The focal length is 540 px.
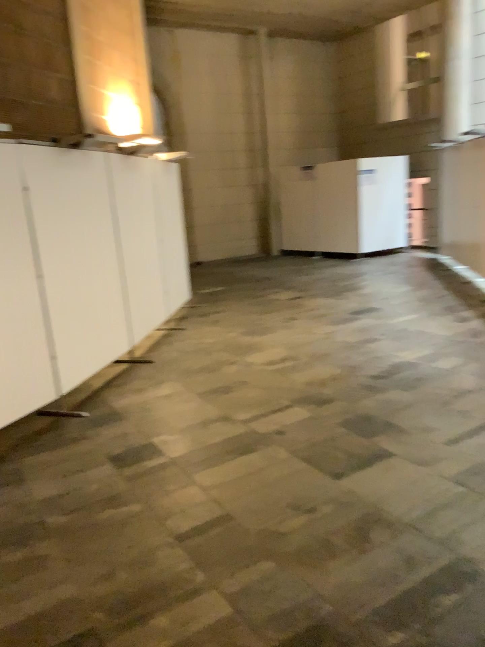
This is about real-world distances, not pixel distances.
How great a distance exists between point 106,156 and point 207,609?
3.78 meters

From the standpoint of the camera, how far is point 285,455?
10.4ft

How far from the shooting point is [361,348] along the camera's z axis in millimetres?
4965

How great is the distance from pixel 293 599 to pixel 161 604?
1.66 ft

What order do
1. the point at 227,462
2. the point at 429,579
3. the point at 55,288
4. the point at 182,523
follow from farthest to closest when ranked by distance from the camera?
the point at 55,288, the point at 227,462, the point at 182,523, the point at 429,579

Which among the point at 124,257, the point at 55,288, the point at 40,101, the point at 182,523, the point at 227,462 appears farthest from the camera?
the point at 124,257

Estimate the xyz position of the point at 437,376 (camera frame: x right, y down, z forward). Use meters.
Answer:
(1.50, 0.43, 4.20)

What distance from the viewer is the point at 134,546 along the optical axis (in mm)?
2451

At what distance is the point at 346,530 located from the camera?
244cm

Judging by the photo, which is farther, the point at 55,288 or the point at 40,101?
the point at 40,101

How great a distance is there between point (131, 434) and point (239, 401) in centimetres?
85

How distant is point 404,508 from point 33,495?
1948 millimetres

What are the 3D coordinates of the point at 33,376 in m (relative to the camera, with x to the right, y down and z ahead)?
(-1.47, 0.38, 3.78)

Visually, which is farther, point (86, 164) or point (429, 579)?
point (86, 164)

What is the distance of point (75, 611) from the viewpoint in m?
2.09

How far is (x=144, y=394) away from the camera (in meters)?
4.31

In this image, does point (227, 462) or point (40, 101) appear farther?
point (40, 101)

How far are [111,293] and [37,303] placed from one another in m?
1.04

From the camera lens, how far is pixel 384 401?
3822mm

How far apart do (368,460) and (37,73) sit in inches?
149

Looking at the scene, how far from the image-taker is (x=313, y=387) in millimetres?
4203

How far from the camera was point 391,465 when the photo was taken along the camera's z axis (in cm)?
297

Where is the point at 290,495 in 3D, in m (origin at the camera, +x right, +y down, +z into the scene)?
(0.24, 0.88, 2.76)
